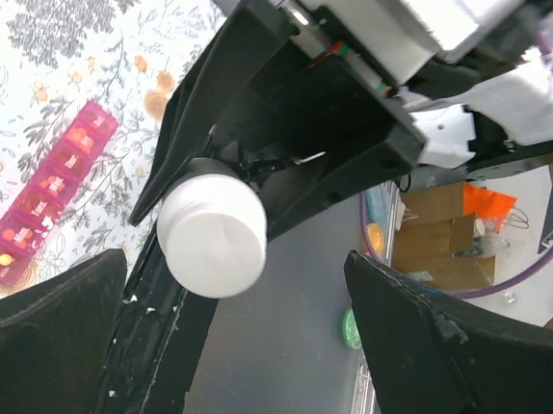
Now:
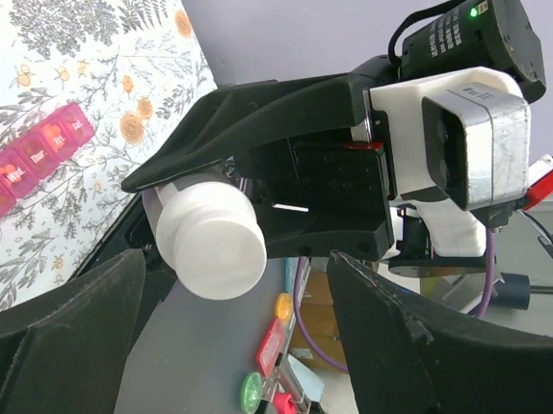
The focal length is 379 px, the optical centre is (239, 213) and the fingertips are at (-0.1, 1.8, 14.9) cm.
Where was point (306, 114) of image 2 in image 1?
[234, 63]
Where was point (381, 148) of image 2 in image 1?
[341, 47]
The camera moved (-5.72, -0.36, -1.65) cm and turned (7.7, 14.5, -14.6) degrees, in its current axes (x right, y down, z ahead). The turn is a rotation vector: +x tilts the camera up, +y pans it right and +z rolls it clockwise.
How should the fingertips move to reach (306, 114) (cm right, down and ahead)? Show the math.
Same point in image 1: (234, 63)
Lens distortion: small
Without the rotation = (234, 63) rotated by (-7.7, -14.5, 14.6) degrees = (171, 108)
Parallax in x = 171 - 306 = -135 px
Pixels from centre = 171 - 239 = -68 px
Depth = (focal length × move right - pixels from centre × move ahead) / parallax = (379 × (-5.72) - (-68) × (-1.65)) / (-135) = (-2167.88 - 112.2) / (-135) = -2280.08 / (-135) = 16.9 cm
Right of the camera = (x - centre x) × depth / focal length = (306 - 239) × 16.9 / 379 = 3.0 cm
Down from the camera = (y - centre y) × depth / focal length = (114 - 213) × 16.9 / 379 = -4.4 cm
Offset = (right, down, depth) - fingertips = (3.0, -4.4, 16.9) - (-0.1, 1.8, 14.9) = (3.1, -6.2, 2.0) cm
Between the fingers? no
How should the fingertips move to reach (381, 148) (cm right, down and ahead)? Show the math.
Same point in image 1: (341, 47)
Lens distortion: small
Without the rotation = (341, 47) rotated by (-7.7, -14.5, 14.6) degrees = (270, 127)
Parallax in x = 270 - 381 = -111 px
Pixels from centre = 270 - 239 = 31 px
Depth = (focal length × move right - pixels from centre × move ahead) / parallax = (379 × (-5.72) - 31 × (-1.65)) / (-111) = (-2167.88 - (-51.15)) / (-111) = -2116.73 / (-111) = 19.1 cm
Right of the camera = (x - centre x) × depth / focal length = (381 - 239) × 19.1 / 379 = 7.2 cm
Down from the camera = (y - centre y) × depth / focal length = (148 - 213) × 19.1 / 379 = -3.3 cm
Offset = (right, down, depth) - fingertips = (7.2, -3.3, 19.1) - (-0.1, 1.8, 14.9) = (7.3, -5.1, 4.2) cm
Between the fingers? no
